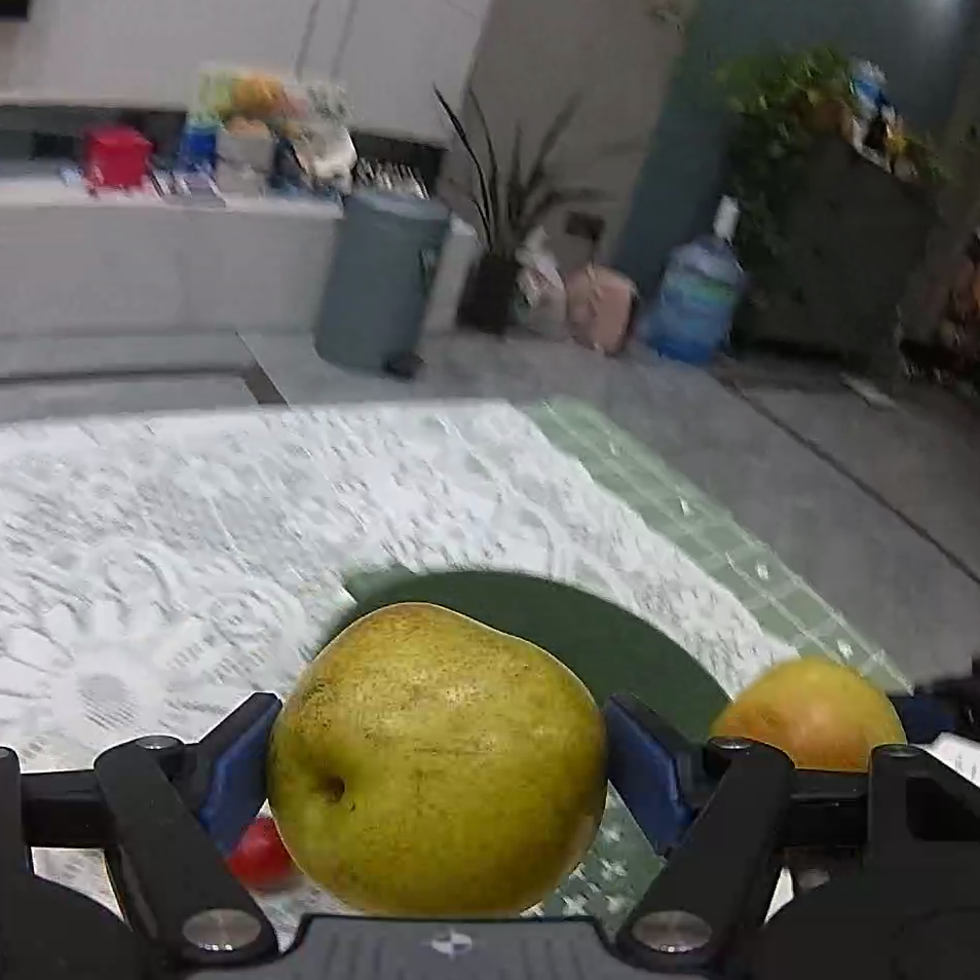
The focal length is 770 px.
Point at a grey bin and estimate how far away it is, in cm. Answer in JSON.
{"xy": [385, 258], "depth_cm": 159.8}
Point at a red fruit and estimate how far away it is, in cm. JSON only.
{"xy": [260, 861], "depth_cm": 28.1}
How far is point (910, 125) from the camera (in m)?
2.87
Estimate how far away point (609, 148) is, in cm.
224.4
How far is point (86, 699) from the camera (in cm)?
33.0
